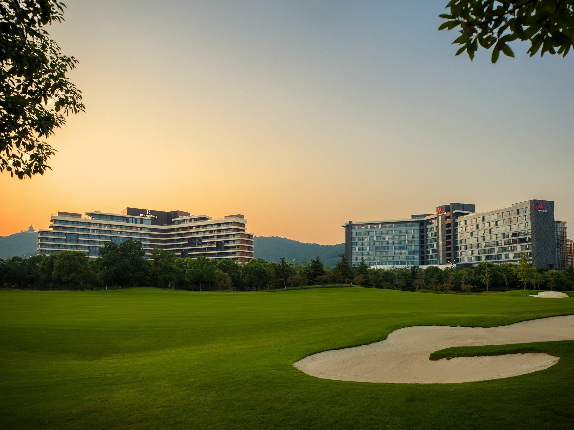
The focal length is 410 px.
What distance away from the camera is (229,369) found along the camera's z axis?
48.0 ft

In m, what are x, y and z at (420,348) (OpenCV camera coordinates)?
(6.49, 6.51, 19.92)

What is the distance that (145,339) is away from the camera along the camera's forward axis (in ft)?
81.9

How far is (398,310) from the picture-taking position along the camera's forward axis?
40482 mm

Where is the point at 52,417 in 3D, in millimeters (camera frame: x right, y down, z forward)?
(-5401, 4668, 9484)

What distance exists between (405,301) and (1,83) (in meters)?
49.8

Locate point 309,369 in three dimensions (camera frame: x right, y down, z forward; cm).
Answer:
(84, 581, 1537)

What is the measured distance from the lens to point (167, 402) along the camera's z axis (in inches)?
406

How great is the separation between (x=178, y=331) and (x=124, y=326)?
516 cm

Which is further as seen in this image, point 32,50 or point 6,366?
point 6,366

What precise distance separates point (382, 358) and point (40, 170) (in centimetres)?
1490

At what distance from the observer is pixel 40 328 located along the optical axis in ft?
90.9

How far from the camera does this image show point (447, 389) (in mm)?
10411

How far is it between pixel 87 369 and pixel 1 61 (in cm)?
1214

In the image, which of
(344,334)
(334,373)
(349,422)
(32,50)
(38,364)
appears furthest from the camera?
(344,334)

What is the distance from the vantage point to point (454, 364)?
1643cm

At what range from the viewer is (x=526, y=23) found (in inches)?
207

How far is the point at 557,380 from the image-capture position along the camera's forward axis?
1041cm

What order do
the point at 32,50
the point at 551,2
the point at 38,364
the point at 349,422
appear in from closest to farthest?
the point at 551,2 < the point at 349,422 < the point at 32,50 < the point at 38,364

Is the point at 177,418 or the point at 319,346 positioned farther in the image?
the point at 319,346

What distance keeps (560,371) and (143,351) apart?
18.5 meters

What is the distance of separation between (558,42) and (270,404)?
9081mm

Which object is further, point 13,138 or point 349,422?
point 13,138
